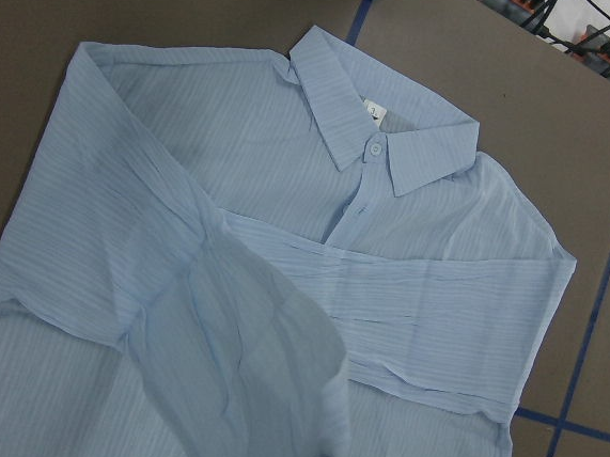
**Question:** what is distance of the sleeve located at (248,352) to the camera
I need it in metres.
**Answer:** 0.241 metres.

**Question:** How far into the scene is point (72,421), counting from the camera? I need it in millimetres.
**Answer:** 410 millimetres.

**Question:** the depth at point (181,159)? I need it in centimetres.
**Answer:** 43.1 centimetres.

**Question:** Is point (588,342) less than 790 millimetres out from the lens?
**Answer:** Yes.

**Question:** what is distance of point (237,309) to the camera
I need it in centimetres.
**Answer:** 27.5 centimetres.

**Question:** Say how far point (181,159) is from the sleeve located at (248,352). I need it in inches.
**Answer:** 9.4 inches.

